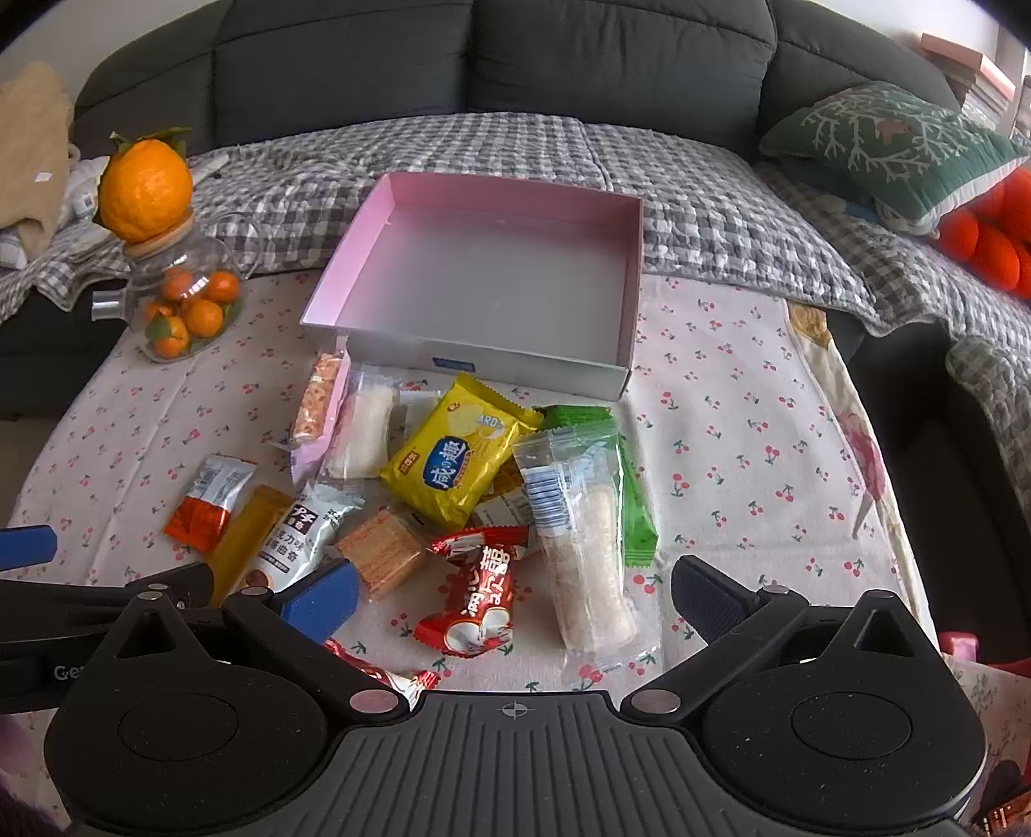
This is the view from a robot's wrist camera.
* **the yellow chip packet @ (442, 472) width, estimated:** 53 mm.
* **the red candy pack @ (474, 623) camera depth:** 226 mm.
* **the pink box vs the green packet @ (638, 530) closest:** The green packet.
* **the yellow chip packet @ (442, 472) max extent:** 87 mm.
